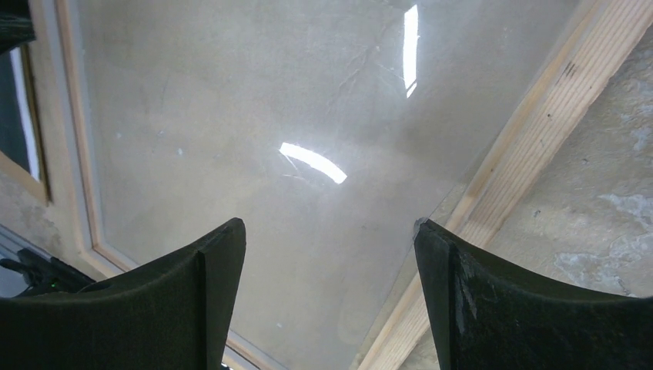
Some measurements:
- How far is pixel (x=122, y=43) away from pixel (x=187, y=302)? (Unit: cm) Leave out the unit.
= 22.5
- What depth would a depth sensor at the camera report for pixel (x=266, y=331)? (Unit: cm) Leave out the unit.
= 29.9
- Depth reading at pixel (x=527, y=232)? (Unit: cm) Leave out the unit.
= 16.6
